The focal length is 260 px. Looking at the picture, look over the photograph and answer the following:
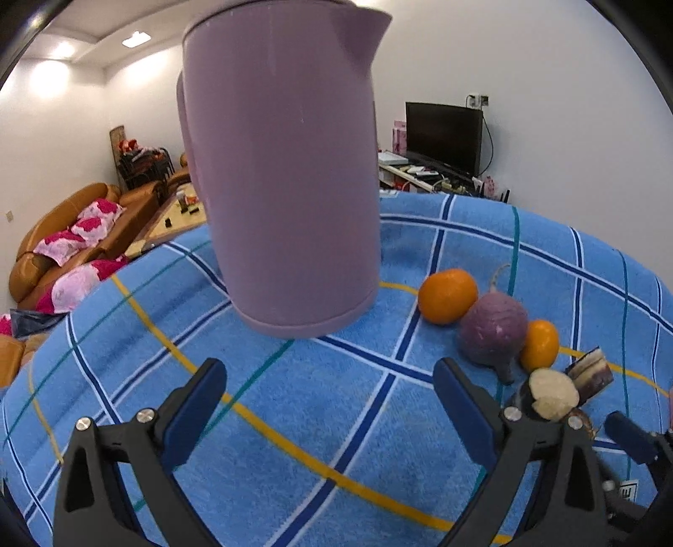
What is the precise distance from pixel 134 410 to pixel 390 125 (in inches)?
108.89

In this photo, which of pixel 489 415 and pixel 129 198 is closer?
pixel 489 415

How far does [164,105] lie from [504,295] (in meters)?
4.409

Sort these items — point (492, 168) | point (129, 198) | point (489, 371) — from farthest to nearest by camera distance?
point (129, 198), point (492, 168), point (489, 371)

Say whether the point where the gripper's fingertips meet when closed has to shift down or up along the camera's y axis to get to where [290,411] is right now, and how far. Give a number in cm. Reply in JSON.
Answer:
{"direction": "down", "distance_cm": 4.0}

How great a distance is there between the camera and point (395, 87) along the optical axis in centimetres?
182.8

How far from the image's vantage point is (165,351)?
0.570ft

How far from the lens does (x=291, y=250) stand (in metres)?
0.150

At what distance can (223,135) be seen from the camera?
110 mm

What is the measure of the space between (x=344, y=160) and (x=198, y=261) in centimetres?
18.6

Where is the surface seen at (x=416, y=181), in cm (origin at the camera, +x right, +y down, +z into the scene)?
(56.9, -69.9, 151.6)

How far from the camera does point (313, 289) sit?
6.64 inches

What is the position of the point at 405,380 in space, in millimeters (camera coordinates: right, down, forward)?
(49, 59, 152)

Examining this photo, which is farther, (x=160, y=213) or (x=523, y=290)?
(x=160, y=213)

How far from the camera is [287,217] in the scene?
13.8cm

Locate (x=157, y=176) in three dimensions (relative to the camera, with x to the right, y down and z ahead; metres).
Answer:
(-2.453, -1.601, 2.834)

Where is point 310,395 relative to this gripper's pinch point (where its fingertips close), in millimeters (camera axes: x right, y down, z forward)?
(-12, 32, 20)

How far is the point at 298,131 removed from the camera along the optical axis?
110mm

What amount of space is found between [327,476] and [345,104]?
0.639 ft

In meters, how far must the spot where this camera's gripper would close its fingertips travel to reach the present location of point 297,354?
0.054

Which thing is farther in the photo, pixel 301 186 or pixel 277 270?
pixel 277 270

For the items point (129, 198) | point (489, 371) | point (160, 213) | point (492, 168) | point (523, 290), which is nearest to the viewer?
point (489, 371)

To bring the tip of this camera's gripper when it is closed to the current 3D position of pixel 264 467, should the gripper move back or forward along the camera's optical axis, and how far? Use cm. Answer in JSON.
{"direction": "back", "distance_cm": 1.8}

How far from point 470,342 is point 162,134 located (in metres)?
4.387

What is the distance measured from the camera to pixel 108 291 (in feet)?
0.657

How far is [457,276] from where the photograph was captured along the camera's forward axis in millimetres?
167

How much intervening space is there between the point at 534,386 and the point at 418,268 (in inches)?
6.09
